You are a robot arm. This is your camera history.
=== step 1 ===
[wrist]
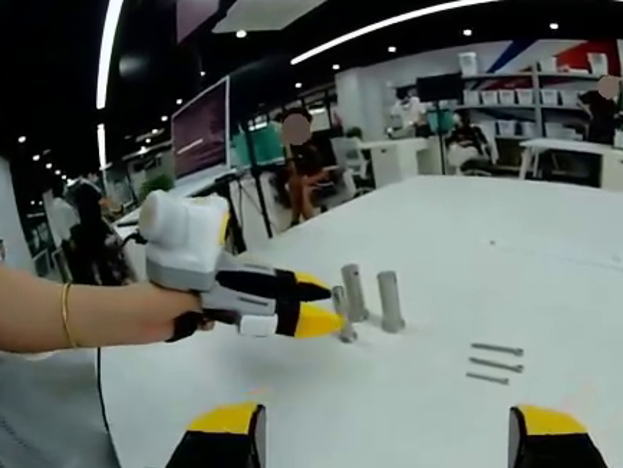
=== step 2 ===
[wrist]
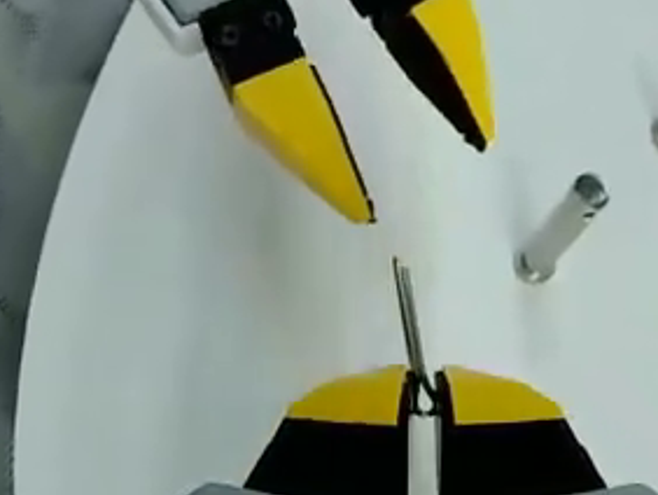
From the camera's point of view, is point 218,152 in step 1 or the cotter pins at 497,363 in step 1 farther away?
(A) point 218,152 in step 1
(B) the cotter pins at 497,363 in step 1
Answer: A
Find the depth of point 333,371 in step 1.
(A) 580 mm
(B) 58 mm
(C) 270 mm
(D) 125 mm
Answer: C
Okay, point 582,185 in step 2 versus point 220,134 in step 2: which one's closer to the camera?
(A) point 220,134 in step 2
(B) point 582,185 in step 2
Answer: B
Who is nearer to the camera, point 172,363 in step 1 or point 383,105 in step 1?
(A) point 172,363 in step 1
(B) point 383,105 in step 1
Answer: A
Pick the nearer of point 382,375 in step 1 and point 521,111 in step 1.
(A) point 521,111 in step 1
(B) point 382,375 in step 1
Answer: B
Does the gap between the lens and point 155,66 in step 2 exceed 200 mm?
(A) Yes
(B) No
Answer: A
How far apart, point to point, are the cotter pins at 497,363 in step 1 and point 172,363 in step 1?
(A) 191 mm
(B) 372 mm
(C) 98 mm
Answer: B
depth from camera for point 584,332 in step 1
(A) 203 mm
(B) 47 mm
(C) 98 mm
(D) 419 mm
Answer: A
